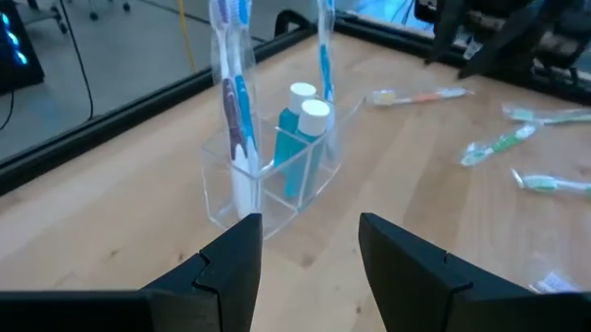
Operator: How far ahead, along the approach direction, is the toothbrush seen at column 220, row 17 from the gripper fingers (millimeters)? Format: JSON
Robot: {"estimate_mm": 142}
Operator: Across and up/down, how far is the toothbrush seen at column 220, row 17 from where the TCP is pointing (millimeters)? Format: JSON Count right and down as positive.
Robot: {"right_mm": -52, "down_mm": -79}
